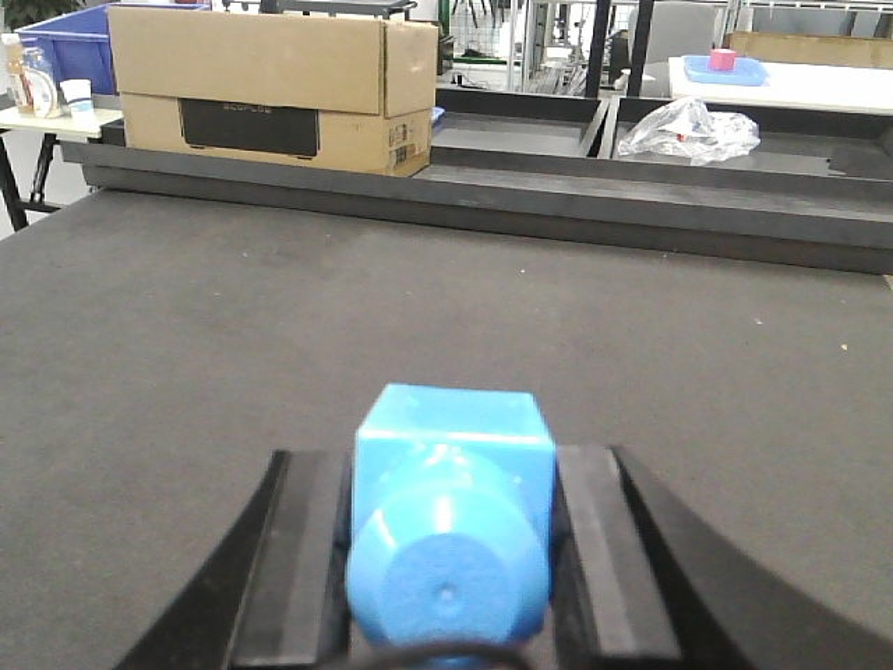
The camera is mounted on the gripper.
Query: Now find how far the blue bin is from the cardboard box. Report lengths in cm. A rough figure will do. Say it as you would aloud.
Result: one hundred one centimetres
Query: How wide is the blue block from the gripper's point of view (cm)? A rough figure will do. Say it as you would aloud.
Result: three centimetres
